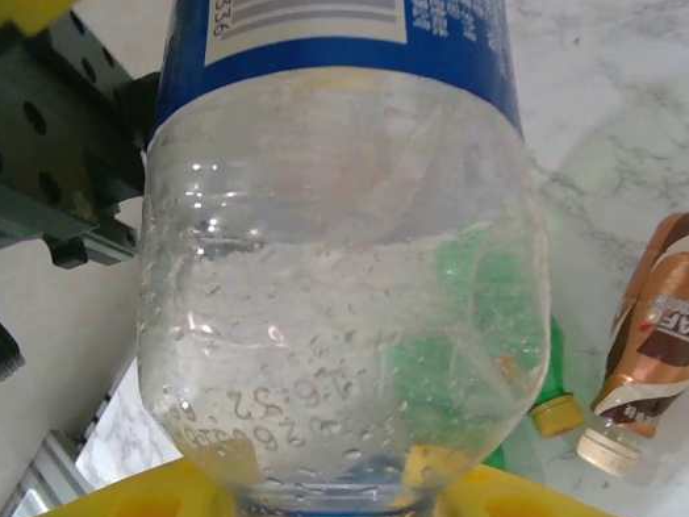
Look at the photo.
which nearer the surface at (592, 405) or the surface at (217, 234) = surface at (217, 234)
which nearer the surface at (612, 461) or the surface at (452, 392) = surface at (452, 392)
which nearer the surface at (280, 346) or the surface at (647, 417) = surface at (280, 346)
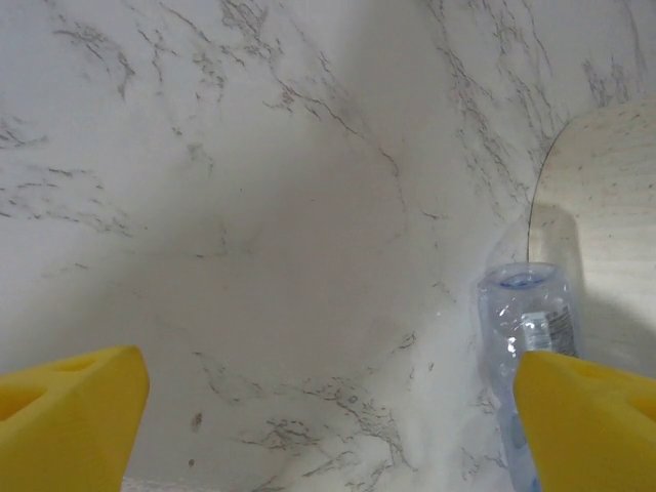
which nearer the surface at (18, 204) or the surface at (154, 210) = surface at (18, 204)
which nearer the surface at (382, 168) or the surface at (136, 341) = surface at (136, 341)
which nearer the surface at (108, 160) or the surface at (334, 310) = surface at (108, 160)
